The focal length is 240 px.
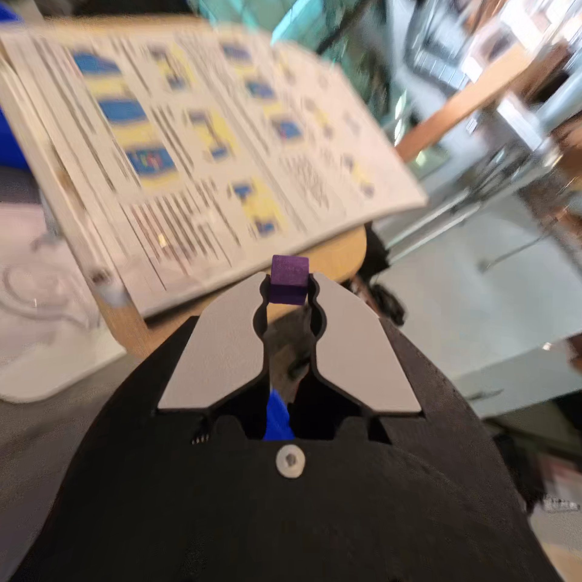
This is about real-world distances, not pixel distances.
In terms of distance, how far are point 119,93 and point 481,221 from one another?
182.61 inches

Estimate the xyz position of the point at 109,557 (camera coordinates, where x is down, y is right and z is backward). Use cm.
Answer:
(4.1, -2.8, -3.8)

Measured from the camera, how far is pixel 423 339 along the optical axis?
4.08 m

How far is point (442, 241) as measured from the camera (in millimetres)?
3854

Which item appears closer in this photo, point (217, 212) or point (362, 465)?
point (362, 465)

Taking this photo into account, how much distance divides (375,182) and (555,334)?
4.89 m

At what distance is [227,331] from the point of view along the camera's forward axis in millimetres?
87

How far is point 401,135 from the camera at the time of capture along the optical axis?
368.5 cm

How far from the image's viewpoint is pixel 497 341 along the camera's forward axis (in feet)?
12.19

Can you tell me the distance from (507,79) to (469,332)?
3.20 meters

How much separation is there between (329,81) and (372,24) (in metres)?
4.35

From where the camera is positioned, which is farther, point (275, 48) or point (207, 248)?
point (275, 48)

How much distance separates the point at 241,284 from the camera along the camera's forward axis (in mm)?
113

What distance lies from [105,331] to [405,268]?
4355mm

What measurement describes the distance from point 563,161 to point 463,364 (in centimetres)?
290.6

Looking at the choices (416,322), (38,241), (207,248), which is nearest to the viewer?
(207,248)

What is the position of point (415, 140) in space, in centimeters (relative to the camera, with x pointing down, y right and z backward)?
(-135.8, 112.3, -220.3)

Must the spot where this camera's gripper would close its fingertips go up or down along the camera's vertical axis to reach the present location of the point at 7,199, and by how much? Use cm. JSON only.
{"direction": "up", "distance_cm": 10.6}

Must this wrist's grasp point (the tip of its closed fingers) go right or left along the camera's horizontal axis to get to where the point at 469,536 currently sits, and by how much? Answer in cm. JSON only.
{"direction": "right", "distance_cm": 3.0}

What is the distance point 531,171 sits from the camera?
225.2 centimetres

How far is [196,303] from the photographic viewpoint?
0.605 ft

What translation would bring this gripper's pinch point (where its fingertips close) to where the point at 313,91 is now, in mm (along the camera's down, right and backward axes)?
(-249, 30, -172)

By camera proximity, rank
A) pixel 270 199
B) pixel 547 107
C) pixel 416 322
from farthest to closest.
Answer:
pixel 416 322
pixel 547 107
pixel 270 199

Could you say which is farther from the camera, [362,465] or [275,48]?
[275,48]

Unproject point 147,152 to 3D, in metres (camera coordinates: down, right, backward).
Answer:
(-0.119, -0.124, -0.210)

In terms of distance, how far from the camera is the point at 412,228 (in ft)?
12.48

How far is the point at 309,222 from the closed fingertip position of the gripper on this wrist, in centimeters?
10.7
